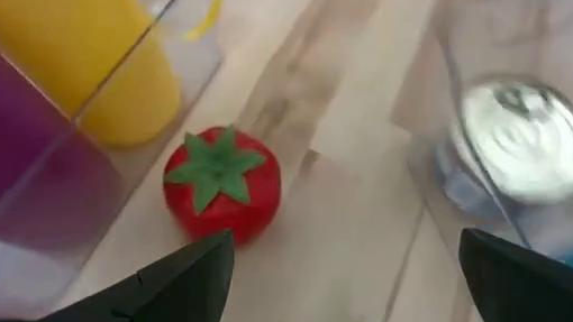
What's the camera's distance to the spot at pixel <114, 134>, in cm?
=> 23.9 cm
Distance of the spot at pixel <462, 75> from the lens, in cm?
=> 27.9 cm
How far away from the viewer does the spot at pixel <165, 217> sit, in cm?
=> 23.5 cm
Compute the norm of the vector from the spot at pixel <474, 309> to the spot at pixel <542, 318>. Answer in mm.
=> 153 mm
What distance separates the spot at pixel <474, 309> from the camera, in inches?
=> 7.9 in
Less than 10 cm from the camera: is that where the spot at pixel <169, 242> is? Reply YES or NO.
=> NO
